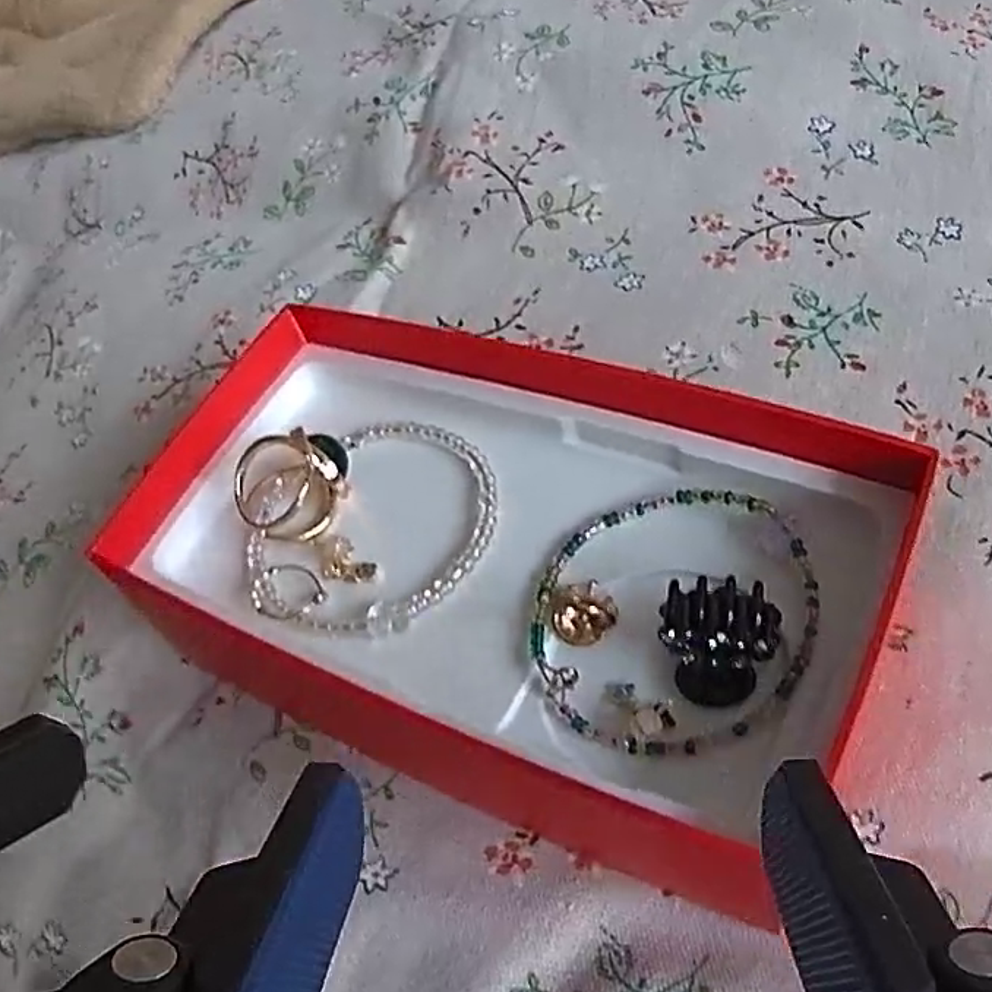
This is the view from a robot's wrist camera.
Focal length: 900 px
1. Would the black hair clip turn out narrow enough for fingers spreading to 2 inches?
Yes
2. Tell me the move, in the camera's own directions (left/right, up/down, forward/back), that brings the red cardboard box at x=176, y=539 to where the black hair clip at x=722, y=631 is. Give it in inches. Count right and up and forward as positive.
[+5.2, -0.7, -1.9]
